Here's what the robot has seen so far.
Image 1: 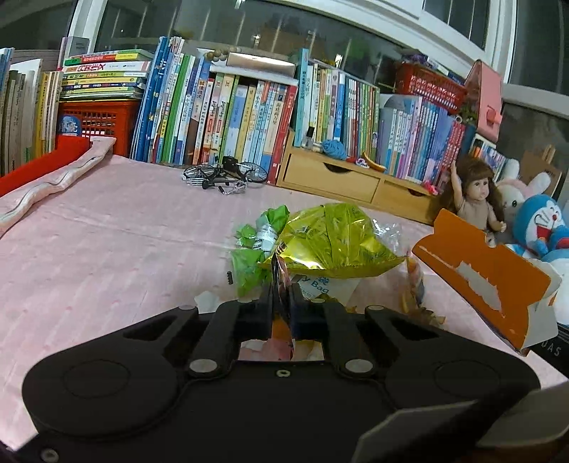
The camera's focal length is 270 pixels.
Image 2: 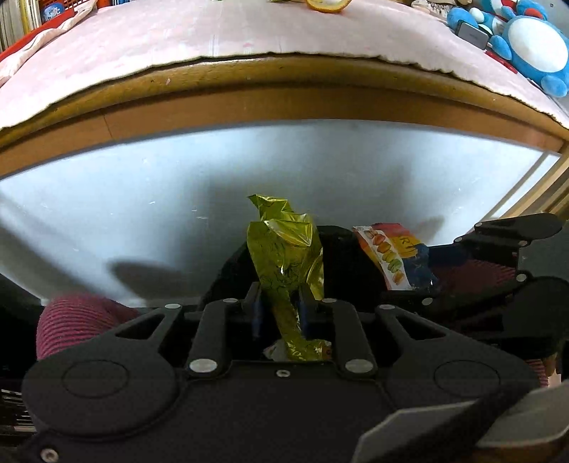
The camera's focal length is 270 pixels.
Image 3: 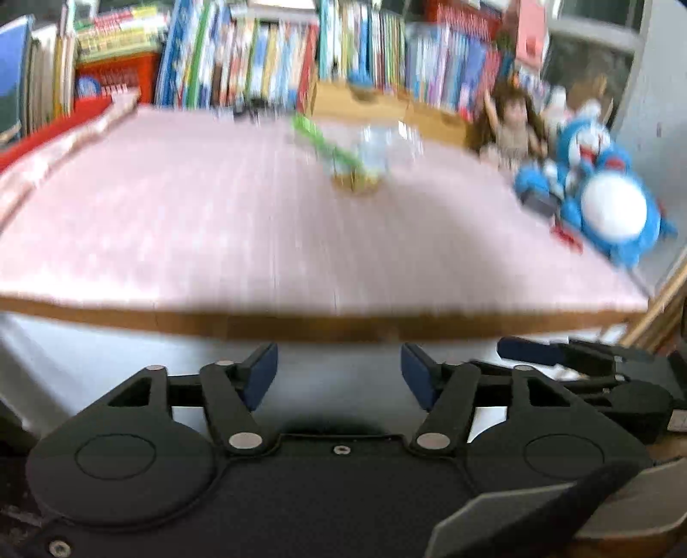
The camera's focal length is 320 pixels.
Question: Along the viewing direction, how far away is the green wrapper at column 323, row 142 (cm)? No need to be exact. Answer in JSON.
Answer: {"value_cm": 44}

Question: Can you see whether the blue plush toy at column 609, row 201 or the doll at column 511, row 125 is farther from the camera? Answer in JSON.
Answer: {"value": "doll"}

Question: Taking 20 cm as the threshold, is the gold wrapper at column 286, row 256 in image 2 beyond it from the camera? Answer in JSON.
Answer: {"value": false}

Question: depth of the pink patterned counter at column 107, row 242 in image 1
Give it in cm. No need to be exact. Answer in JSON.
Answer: {"value_cm": 28}

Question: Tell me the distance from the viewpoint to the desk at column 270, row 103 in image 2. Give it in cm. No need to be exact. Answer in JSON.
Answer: {"value_cm": 20}

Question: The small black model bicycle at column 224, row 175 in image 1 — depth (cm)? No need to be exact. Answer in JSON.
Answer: {"value_cm": 55}

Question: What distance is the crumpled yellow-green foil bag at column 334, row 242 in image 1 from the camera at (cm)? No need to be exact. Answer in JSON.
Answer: {"value_cm": 27}

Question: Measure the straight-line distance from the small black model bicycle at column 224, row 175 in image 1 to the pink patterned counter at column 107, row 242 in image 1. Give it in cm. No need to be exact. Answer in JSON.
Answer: {"value_cm": 31}

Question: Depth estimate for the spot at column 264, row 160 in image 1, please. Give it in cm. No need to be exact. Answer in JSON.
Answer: {"value_cm": 63}

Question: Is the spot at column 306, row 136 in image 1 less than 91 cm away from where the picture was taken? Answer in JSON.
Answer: {"value": true}

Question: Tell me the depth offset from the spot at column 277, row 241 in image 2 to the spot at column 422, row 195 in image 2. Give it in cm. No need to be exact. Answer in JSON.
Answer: {"value_cm": 25}

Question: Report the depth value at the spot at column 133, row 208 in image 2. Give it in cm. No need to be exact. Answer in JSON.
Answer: {"value_cm": 32}

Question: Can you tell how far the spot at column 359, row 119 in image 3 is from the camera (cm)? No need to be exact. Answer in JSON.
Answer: {"value_cm": 73}

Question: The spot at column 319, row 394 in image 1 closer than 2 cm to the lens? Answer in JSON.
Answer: {"value": false}

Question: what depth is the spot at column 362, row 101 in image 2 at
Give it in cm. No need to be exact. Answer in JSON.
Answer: {"value_cm": 20}

